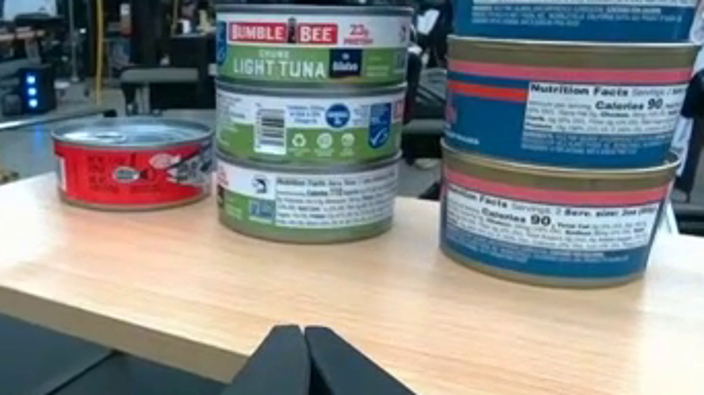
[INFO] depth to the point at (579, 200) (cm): 24.5
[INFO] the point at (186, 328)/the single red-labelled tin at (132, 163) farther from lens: single red-labelled tin at (132, 163)
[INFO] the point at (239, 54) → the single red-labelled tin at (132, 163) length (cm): 8.3
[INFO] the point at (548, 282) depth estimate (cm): 25.5
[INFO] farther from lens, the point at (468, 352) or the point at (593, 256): point at (593, 256)
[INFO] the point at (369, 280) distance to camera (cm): 25.1
